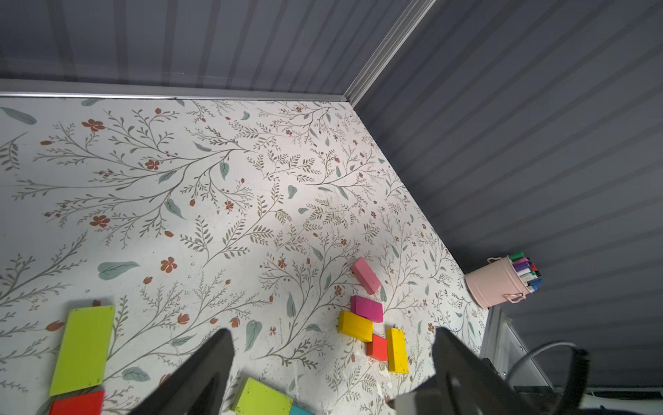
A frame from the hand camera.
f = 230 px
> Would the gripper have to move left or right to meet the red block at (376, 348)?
I'd say right.
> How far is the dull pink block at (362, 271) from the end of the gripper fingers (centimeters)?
The dull pink block at (362, 271) is 33.6 centimeters away.
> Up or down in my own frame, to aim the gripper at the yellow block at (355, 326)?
In the gripper's own frame, the vertical direction toward the yellow block at (355, 326) is down.
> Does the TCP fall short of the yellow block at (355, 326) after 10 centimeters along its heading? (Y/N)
Y
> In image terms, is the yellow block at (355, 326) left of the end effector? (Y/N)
N
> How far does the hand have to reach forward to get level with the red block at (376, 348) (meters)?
Around 0.170 meters to go.
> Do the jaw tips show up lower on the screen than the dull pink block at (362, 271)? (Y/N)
Y.
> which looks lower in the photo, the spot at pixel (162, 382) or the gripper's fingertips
The spot at pixel (162, 382) is lower in the photo.
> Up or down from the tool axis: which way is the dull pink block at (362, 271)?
To aim directly at the dull pink block at (362, 271), the end effector must shift, in its own frame, down.
